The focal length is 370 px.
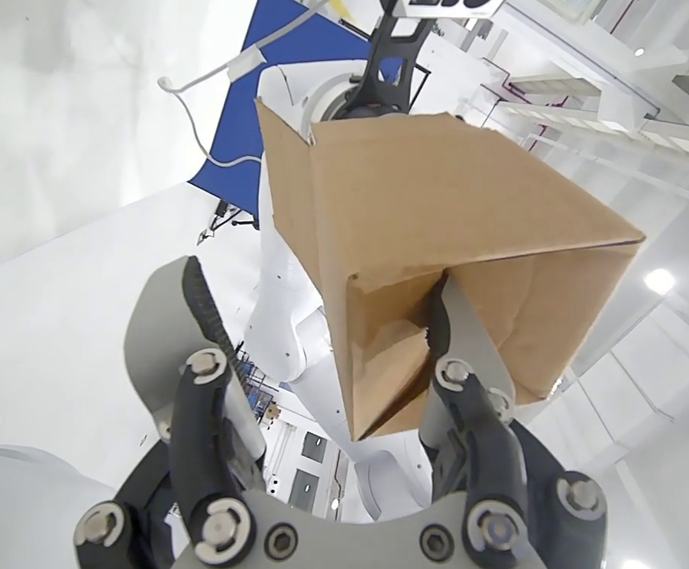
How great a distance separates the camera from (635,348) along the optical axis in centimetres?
461.7

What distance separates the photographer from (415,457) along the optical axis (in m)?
0.508

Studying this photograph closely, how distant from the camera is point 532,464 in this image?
7.1 centimetres

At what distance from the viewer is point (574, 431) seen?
495.8 centimetres

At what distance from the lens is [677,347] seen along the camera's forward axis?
162.14 inches

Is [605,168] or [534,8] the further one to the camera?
[605,168]

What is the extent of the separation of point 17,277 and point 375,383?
5.645ft

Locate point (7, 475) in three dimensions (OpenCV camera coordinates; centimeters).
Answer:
(-30.1, 17.0, 31.2)

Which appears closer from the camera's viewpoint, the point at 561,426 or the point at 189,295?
the point at 189,295

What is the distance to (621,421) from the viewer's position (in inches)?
173.29

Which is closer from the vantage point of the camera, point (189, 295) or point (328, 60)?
point (189, 295)

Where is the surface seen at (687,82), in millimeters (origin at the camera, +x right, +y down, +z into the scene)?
(5054, -2989, 4863)

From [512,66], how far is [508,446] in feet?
27.937

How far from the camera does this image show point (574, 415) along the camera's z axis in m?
5.038

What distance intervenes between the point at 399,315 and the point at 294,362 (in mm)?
405

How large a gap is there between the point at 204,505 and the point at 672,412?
5694 mm

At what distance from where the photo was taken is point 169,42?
0.359 meters

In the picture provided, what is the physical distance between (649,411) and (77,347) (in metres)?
5.720

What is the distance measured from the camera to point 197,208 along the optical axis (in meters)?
2.728

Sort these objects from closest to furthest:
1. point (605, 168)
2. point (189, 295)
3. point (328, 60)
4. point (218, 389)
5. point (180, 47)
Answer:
1. point (218, 389)
2. point (189, 295)
3. point (180, 47)
4. point (328, 60)
5. point (605, 168)

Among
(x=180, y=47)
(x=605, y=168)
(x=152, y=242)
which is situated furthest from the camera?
(x=605, y=168)

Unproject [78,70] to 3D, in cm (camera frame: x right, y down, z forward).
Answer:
(-20.5, -16.4, 27.6)

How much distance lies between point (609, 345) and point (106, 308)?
5.917 metres
